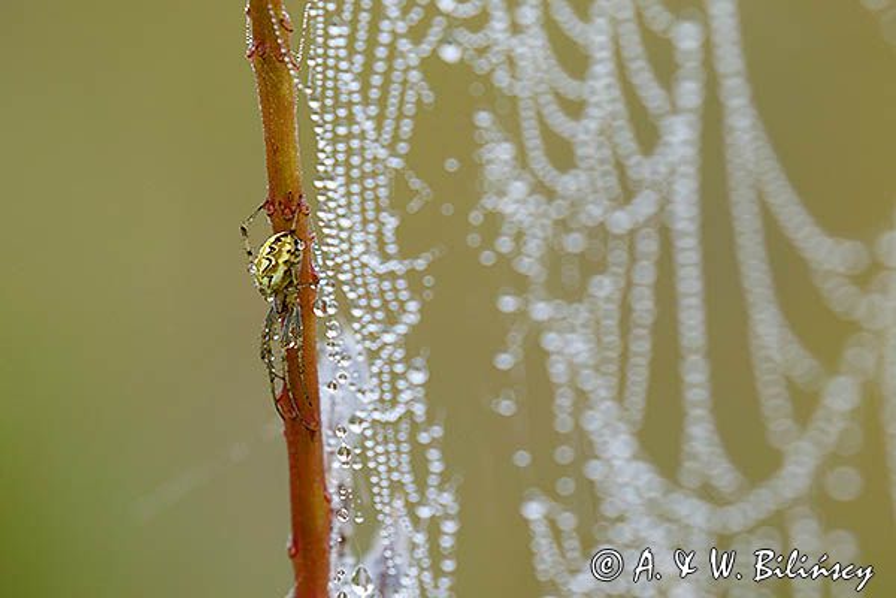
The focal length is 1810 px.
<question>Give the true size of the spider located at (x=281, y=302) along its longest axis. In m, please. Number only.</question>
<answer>0.019</answer>
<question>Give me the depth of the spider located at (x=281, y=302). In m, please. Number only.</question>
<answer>0.162</answer>
